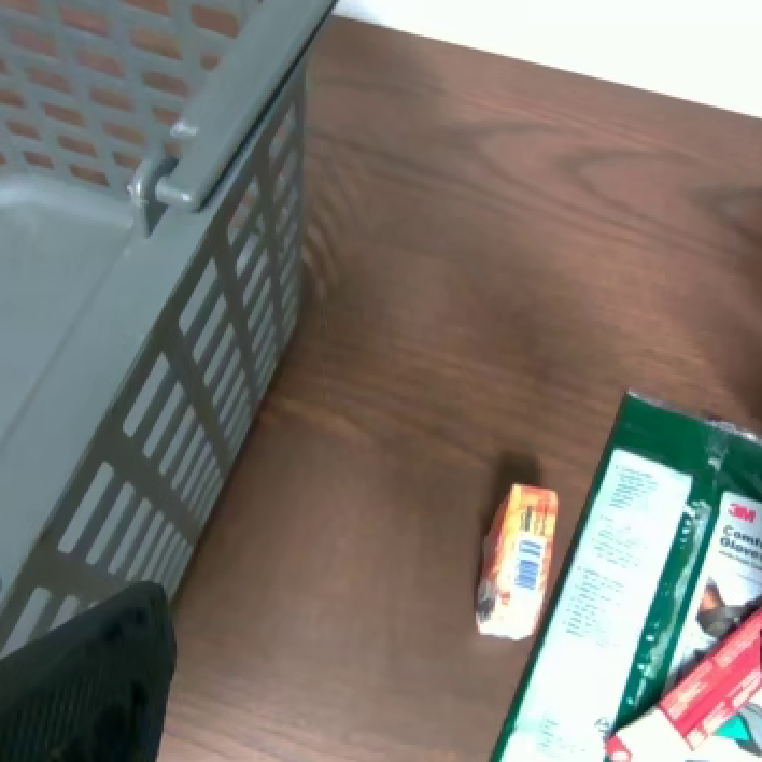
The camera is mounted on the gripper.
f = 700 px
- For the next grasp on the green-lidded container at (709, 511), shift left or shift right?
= right
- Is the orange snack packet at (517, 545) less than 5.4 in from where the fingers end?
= No
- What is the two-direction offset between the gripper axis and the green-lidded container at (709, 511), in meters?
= right 0.147; down 0.183
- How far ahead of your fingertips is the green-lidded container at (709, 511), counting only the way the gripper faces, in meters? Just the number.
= 0.267
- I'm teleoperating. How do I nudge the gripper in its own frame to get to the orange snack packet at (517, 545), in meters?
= right 0.029; down 0.167; forward 0.217
